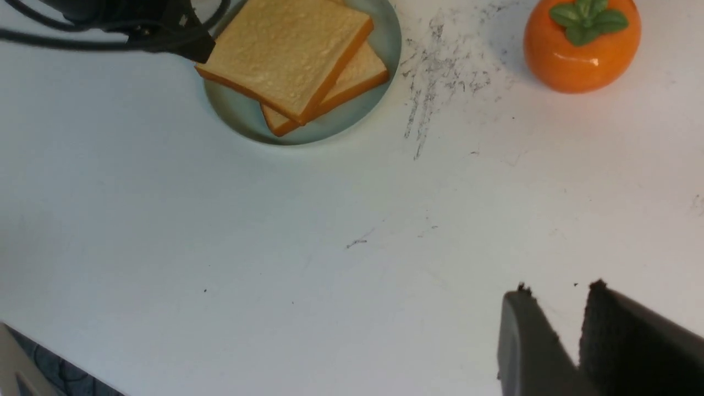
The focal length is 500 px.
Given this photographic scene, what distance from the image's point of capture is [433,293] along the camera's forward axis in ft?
1.245

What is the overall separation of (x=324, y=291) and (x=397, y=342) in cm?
7.0

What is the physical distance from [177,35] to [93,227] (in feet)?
0.694

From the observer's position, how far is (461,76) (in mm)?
440

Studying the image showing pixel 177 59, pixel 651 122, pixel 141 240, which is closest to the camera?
pixel 651 122

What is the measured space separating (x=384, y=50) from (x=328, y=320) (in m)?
0.245

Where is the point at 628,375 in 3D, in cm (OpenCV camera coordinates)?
(4.7, 2.9, 8.8)

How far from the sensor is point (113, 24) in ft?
1.103

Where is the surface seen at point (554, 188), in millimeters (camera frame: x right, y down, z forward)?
(149, -15, 390)

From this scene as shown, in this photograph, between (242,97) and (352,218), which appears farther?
(242,97)

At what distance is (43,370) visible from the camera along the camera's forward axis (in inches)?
19.38

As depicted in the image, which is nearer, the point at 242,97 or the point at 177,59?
the point at 242,97

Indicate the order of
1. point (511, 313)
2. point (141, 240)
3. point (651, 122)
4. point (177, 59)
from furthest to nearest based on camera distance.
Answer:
point (177, 59)
point (141, 240)
point (651, 122)
point (511, 313)

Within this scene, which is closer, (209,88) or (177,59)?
(209,88)

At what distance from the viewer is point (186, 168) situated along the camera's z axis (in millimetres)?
461

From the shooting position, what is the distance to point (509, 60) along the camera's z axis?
1.432 feet

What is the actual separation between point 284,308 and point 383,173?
0.138 metres

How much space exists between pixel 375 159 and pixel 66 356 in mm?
309

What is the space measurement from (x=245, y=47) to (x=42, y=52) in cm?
27.0

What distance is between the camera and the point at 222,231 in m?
0.432

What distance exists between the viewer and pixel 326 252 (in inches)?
16.02

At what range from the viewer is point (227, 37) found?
1.495 ft

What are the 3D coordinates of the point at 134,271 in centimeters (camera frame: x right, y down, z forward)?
(-19.8, 5.5, 43.5)
